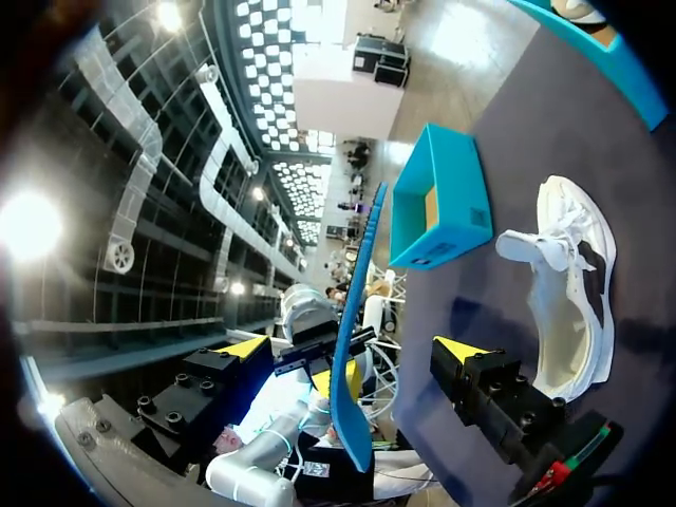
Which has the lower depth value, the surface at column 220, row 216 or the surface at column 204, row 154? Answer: Looks like the surface at column 204, row 154.
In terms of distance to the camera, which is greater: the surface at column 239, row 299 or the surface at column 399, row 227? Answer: The surface at column 239, row 299 is further away.
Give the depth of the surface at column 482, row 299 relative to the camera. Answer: About 0.43 m.
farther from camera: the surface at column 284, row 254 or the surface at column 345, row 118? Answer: The surface at column 284, row 254 is further.
